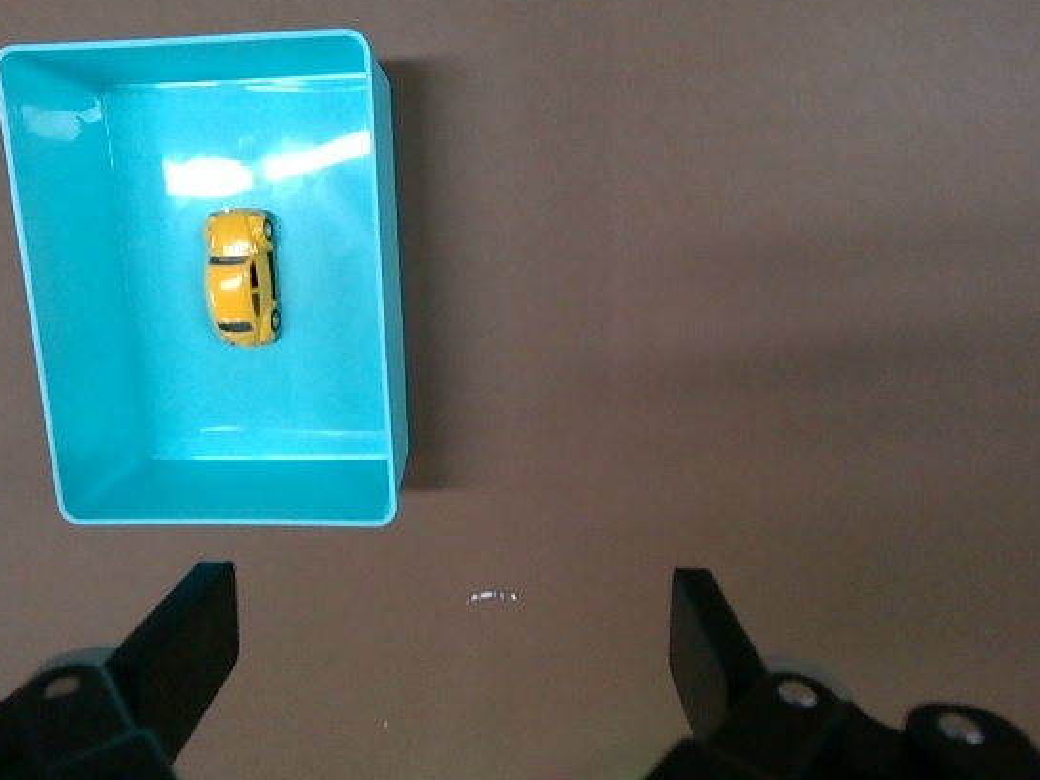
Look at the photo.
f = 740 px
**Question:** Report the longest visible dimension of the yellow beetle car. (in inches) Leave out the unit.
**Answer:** 4.0

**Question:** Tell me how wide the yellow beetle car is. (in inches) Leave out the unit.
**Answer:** 1.9

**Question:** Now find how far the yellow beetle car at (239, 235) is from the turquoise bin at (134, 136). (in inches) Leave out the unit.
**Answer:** 4.7

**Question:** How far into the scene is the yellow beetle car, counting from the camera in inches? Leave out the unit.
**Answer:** 21.3

